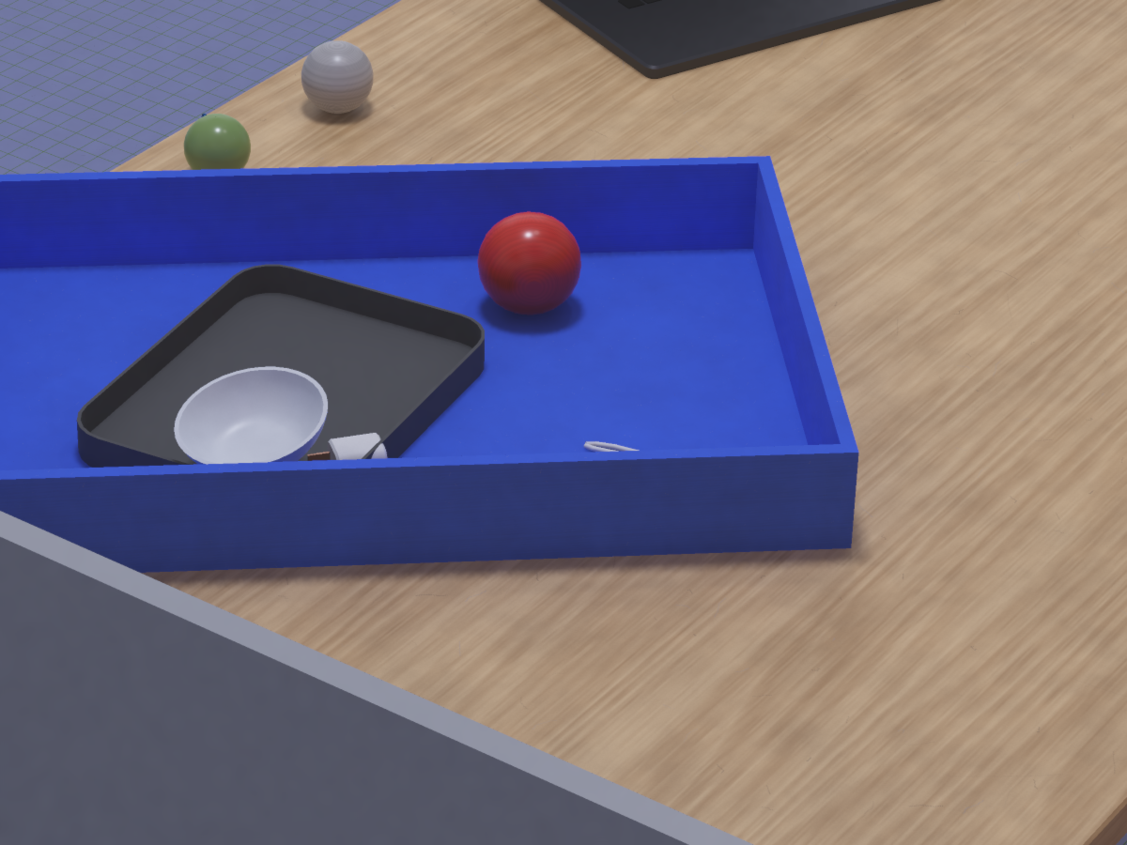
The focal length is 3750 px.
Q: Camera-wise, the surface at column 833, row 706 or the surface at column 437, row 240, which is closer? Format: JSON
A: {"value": "surface at column 833, row 706"}
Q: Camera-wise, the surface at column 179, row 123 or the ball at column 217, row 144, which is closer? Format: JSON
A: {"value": "ball at column 217, row 144"}
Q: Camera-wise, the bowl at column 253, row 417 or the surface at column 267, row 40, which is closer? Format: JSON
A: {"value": "bowl at column 253, row 417"}
